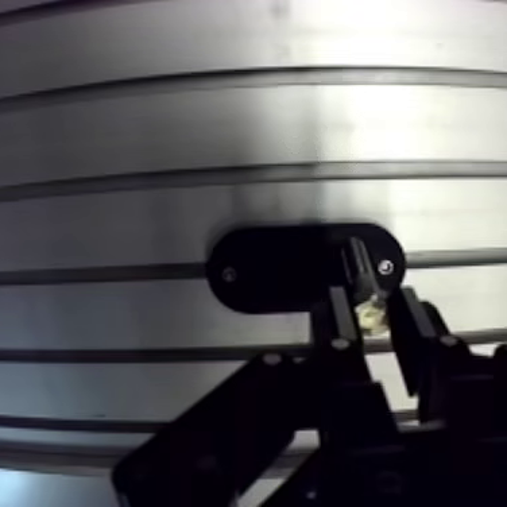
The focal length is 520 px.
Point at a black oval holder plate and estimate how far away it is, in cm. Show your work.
Pixel: (275, 263)
Edges: (207, 272), (405, 263)
Size in the image = sqrt((405 - 207)**2 + (272 - 263)**2) = 198 px
Actual size ~ 10.4 cm
Depth = focal length * actual size / size in the image = 520 * 10.4 / 198 = 27.3 cm
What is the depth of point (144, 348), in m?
0.292
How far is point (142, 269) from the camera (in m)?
0.281
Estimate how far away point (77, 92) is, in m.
0.254
